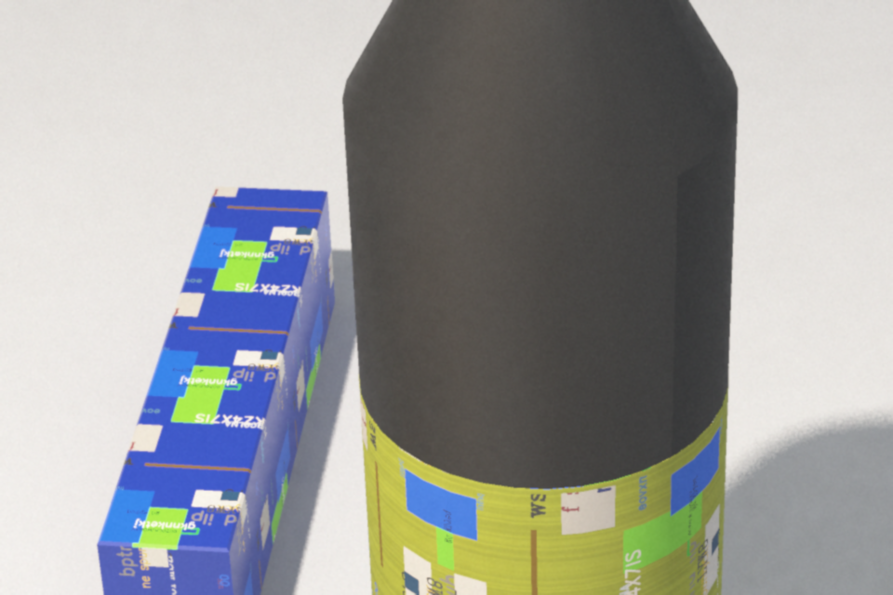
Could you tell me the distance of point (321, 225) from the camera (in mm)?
936

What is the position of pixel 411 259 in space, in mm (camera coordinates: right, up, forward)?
(-8, 8, 625)

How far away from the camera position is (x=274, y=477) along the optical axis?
0.870 metres

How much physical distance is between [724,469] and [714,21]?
0.453 metres

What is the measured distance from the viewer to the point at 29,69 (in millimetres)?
1103

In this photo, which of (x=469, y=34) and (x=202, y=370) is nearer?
(x=469, y=34)

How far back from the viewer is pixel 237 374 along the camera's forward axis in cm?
86.6

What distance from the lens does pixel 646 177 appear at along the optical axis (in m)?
0.608

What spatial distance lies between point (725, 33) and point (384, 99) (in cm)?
50.8

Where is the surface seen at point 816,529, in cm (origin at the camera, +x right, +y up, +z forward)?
(11.2, -7.0, 87.2)

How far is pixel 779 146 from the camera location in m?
1.044

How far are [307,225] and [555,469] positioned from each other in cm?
29.8

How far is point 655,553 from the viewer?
671 mm

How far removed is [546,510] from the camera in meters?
0.653

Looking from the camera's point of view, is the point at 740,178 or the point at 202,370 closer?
the point at 202,370

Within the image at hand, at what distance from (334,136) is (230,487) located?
0.860 feet

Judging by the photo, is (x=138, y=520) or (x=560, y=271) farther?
(x=138, y=520)

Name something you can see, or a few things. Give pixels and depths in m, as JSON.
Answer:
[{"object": "box", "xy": [225, 402], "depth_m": 0.855}]
